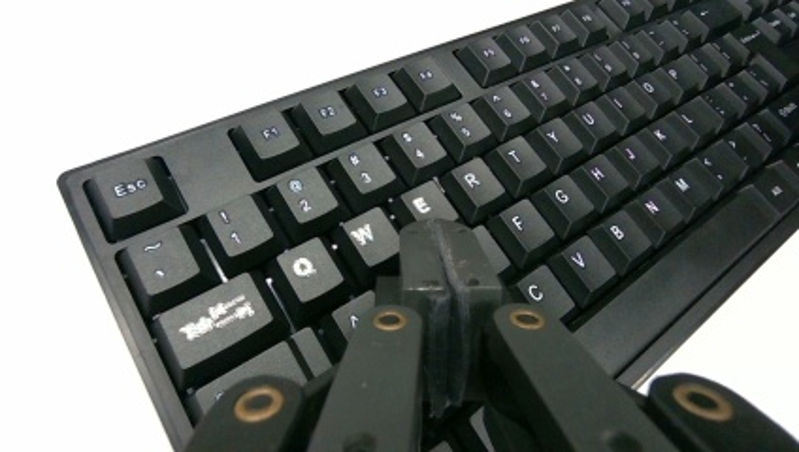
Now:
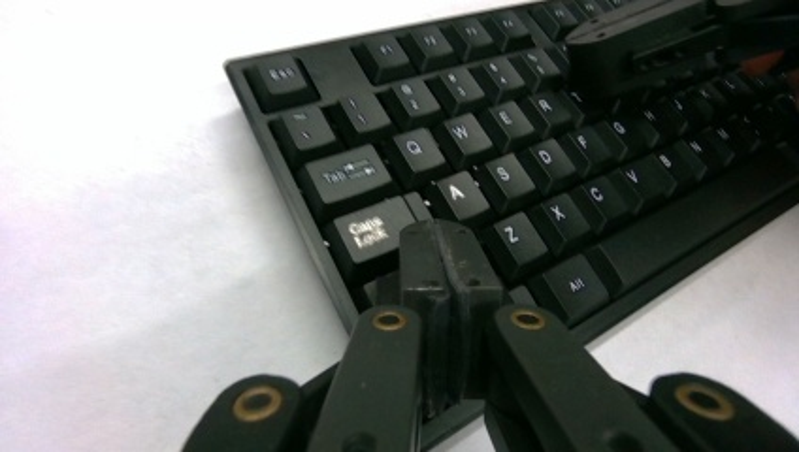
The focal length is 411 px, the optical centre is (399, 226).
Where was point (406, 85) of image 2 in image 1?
[295, 180]
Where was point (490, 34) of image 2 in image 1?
[404, 93]
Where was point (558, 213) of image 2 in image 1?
hidden
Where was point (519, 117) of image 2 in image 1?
[438, 202]
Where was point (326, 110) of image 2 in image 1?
[194, 225]
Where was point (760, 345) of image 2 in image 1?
hidden
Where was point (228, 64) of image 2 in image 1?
[65, 180]
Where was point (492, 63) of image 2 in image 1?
[405, 131]
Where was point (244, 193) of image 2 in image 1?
[104, 334]
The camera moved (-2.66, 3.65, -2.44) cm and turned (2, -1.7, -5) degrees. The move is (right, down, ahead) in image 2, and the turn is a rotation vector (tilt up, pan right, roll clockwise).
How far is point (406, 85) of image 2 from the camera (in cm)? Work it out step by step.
In image 1: (295, 180)
Lens distortion: small
Without the rotation = (295, 180) rotated by (-2, 1.7, 5) degrees = (312, 186)
Shift in y = 186 - 85 = 101 px
Pixels from centre = 186 - 226 = -40 px
Depth = (focal length * move down - pixels from centre * move ahead) / shift = (411 * 3.65 - (-40) * (-2.44)) / 101 = (1500.15 - 97.6) / 101 = 1402.55 / 101 = 13.9 cm
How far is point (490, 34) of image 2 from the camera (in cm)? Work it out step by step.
In image 1: (404, 93)
Lens distortion: small
Without the rotation = (404, 93) rotated by (-2, 1.7, 5) degrees = (427, 110)
Shift in y = 110 - 34 = 76 px
Pixels from centre = 110 - 226 = -116 px
Depth = (focal length * move down - pixels from centre * move ahead) / shift = (411 * 3.65 - (-116) * (-2.44)) / 76 = (1500.15 - 283.04) / 76 = 1217.11 / 76 = 16.0 cm
